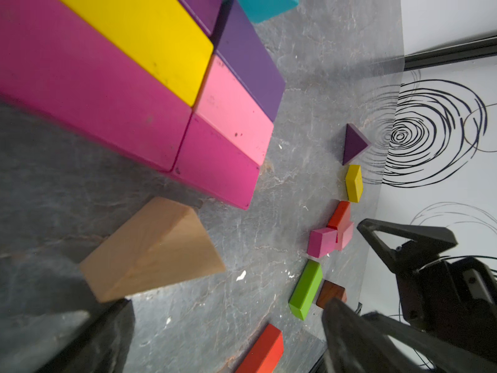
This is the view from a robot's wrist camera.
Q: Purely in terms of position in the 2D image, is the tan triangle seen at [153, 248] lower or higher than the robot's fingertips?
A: higher
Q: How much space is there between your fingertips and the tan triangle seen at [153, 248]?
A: 0.046 metres
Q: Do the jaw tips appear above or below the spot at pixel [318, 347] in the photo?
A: above
